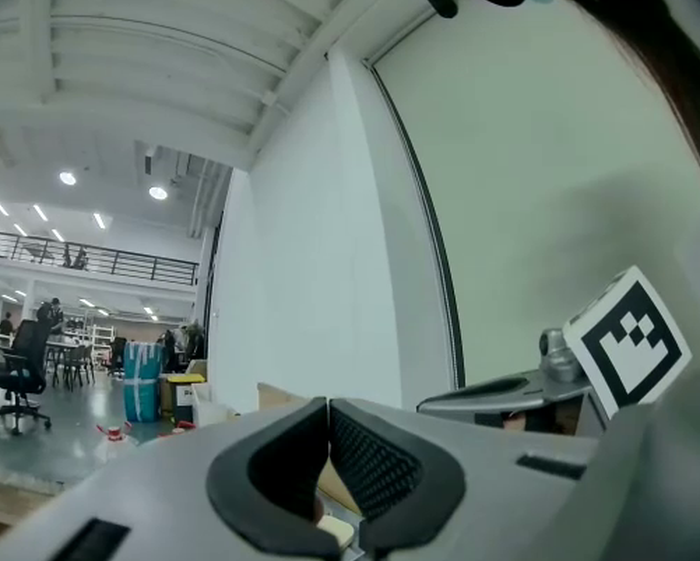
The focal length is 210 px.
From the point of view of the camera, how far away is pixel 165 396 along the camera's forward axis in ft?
5.529

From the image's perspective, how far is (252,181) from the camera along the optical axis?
5.175ft

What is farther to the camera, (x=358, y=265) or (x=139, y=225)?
(x=139, y=225)

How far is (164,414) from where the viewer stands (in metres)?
1.634

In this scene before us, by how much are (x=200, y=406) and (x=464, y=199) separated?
1.662 meters

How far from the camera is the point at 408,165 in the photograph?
0.667m

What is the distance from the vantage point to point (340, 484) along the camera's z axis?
1.116ft

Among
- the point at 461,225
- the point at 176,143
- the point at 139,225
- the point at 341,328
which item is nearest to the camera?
the point at 341,328

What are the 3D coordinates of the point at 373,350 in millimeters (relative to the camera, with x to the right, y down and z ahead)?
(46, 130, 381)

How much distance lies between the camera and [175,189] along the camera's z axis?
180.94 inches

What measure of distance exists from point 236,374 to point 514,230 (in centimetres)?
142.4

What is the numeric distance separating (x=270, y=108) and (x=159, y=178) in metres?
5.226

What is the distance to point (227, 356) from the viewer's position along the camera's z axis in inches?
51.85

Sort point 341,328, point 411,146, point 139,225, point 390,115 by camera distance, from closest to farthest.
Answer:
point 341,328 < point 411,146 < point 390,115 < point 139,225

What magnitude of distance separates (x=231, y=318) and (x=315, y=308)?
1.097 m

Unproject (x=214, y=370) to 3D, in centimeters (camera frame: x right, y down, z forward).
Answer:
(-127.5, 83.9, 164.5)

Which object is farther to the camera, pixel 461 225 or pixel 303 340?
pixel 303 340

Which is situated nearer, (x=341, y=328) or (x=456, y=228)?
(x=341, y=328)

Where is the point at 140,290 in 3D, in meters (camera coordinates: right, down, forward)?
(-5.761, 0.155, 4.225)

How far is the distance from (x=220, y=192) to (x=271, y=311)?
17.920 feet

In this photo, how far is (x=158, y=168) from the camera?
3.637 metres

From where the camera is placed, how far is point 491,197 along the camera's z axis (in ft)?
1.581

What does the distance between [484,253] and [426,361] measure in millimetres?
297
